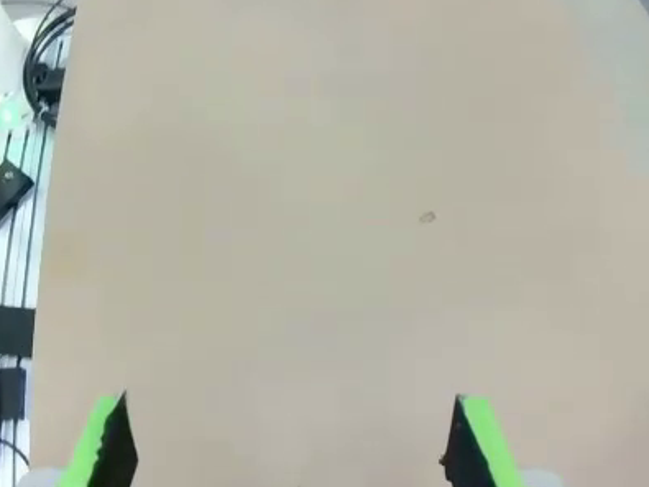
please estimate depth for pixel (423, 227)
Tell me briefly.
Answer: The camera is separated from pixel (423, 227) by 50.9 centimetres.
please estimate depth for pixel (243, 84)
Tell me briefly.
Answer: The camera is separated from pixel (243, 84) by 58.4 centimetres.
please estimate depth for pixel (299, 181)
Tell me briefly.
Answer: The camera is separated from pixel (299, 181) by 53.0 centimetres.
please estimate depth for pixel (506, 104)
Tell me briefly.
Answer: The camera is separated from pixel (506, 104) by 57.0 centimetres.
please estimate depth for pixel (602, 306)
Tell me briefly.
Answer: The camera is separated from pixel (602, 306) by 47.5 centimetres.
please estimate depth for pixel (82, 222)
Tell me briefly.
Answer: The camera is separated from pixel (82, 222) by 51.6 centimetres.
